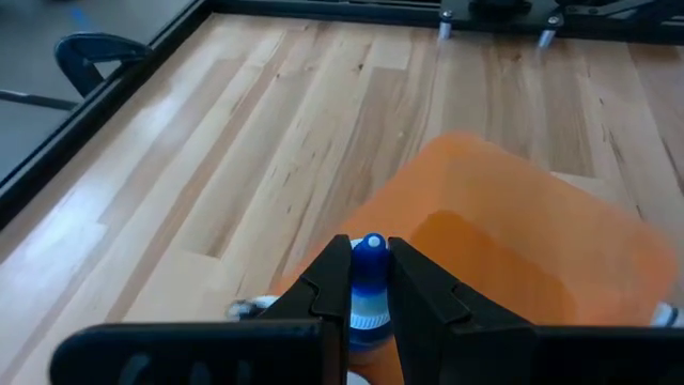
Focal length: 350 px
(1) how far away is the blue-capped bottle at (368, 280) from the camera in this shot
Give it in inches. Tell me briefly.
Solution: 4.0 inches from the camera.
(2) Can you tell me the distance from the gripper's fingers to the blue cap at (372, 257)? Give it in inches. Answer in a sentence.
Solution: The fingertips are 0.4 inches from the blue cap at (372, 257).
